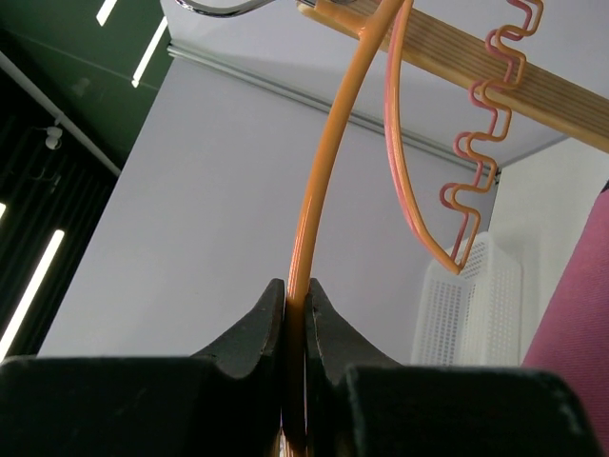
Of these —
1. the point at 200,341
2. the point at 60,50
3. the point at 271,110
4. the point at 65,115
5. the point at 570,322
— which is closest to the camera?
the point at 570,322

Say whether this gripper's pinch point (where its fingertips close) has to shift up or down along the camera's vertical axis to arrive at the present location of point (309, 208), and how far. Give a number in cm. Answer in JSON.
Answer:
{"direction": "up", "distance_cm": 2.7}

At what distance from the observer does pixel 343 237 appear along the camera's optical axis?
3.218 feet

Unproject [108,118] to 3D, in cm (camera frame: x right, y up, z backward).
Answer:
(-129.8, 74.7, -244.1)

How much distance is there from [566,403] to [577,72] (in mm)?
831

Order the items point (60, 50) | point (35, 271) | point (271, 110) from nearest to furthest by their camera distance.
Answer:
point (271, 110) < point (60, 50) < point (35, 271)

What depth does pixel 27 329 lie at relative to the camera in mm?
2729

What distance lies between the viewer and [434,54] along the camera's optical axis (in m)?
0.335

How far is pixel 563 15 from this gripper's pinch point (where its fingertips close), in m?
0.682

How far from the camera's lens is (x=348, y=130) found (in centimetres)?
102.2

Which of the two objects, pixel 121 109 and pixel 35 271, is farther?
pixel 35 271

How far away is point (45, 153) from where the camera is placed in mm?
2343

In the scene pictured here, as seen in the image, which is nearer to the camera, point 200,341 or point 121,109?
point 200,341

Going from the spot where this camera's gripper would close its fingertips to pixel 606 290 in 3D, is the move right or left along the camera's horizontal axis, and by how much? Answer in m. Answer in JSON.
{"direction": "right", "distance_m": 0.096}

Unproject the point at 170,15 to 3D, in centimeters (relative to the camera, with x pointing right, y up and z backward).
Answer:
(-31.4, 50.7, -86.7)

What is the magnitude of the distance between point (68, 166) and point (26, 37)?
0.869m

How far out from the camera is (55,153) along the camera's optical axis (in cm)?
246.2

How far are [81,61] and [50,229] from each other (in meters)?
1.280

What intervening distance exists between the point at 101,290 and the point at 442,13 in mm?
911

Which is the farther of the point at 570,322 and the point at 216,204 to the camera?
the point at 216,204

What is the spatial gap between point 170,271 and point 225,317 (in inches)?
6.74

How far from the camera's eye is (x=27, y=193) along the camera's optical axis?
2.337 meters

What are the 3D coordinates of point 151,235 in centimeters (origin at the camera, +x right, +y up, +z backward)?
(-37.1, -1.0, -90.3)

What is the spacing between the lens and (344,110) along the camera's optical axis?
120mm

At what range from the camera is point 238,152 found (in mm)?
963

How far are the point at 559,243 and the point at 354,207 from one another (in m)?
0.466

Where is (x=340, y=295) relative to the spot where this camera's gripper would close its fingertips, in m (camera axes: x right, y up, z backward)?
(0.096, -0.144, -0.810)
